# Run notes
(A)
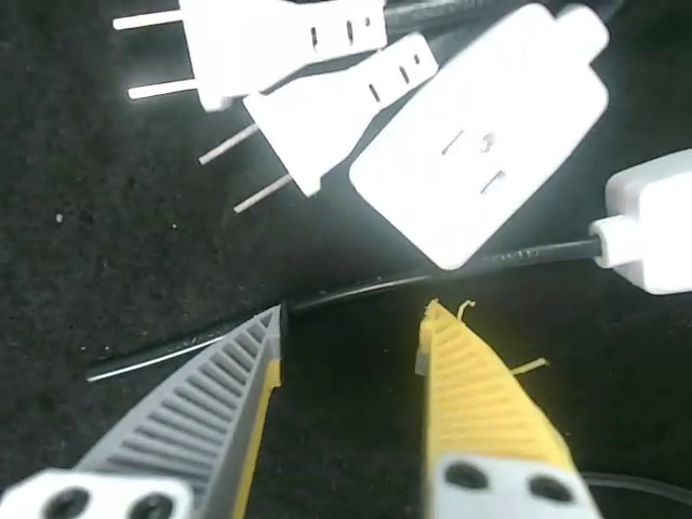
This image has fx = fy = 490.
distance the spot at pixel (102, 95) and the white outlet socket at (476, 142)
Around 8.2 cm
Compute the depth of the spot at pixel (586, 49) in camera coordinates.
Around 9.8 cm
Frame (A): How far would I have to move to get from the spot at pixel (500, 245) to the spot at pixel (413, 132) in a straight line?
Around 4.3 cm
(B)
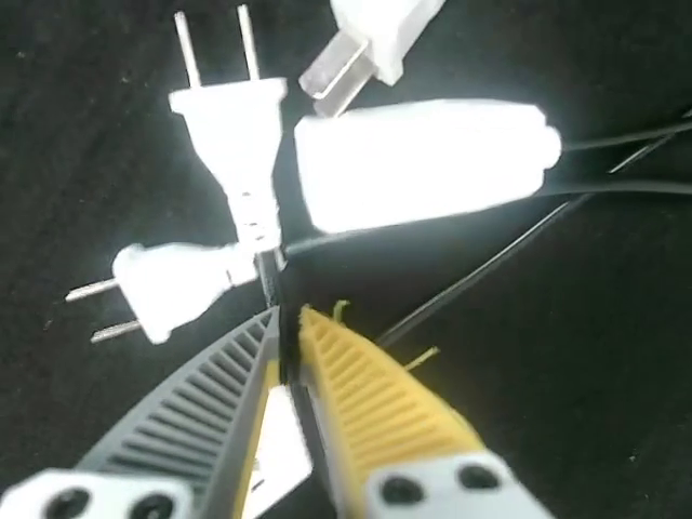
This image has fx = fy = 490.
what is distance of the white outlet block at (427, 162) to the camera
Around 9.6 cm
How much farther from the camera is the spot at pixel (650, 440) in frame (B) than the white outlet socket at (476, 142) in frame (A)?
6.5 cm
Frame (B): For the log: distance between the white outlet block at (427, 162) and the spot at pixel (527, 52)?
Around 4.5 cm
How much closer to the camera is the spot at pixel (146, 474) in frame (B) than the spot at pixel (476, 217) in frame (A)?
3.1 cm
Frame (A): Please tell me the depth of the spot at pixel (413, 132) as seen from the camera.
Around 10.2 cm
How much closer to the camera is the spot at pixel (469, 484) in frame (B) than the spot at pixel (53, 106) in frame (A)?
3.4 cm
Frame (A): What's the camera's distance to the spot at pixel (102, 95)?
Around 11.0 cm
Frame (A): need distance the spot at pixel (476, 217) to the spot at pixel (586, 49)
Around 3.9 cm
